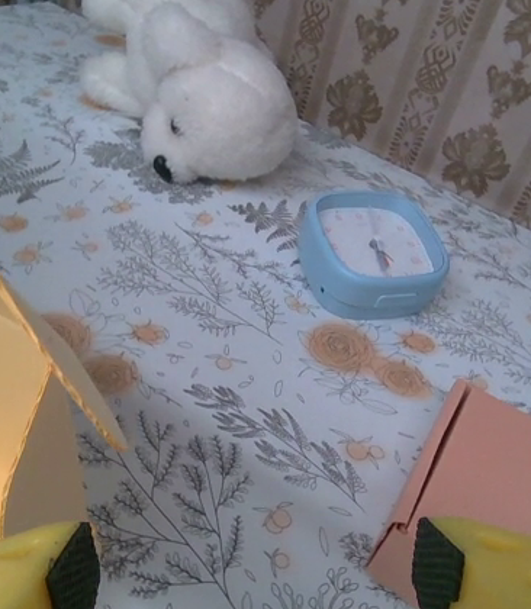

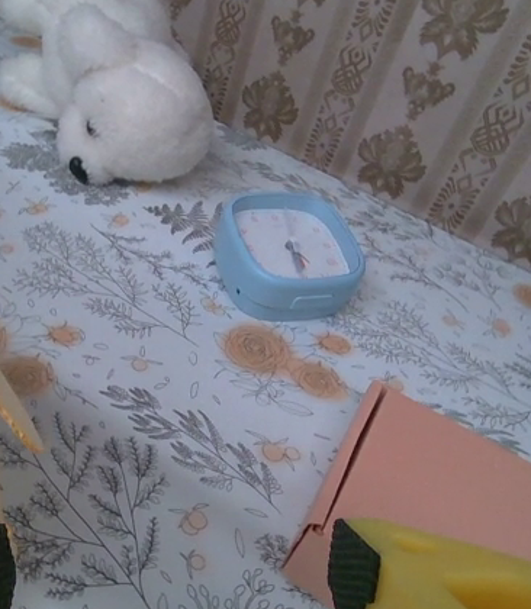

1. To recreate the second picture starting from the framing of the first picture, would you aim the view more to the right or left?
right
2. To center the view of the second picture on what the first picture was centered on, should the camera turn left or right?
left
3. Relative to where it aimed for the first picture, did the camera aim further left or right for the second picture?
right
